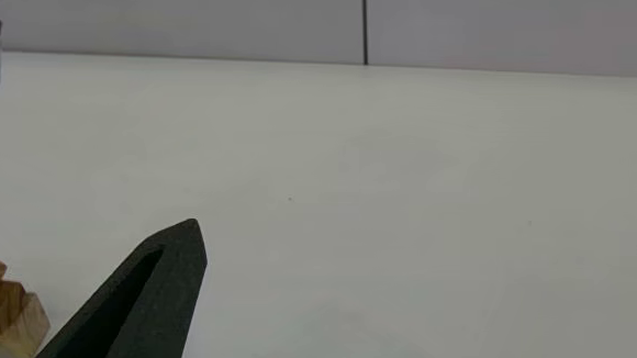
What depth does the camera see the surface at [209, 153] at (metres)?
0.597 metres
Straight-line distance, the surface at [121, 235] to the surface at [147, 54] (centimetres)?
29.8 centimetres
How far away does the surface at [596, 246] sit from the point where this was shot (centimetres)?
46.1 centimetres
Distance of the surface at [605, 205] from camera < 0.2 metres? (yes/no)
no
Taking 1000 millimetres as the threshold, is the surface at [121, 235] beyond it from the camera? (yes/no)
no
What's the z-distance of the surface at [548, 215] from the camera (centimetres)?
49.6 centimetres
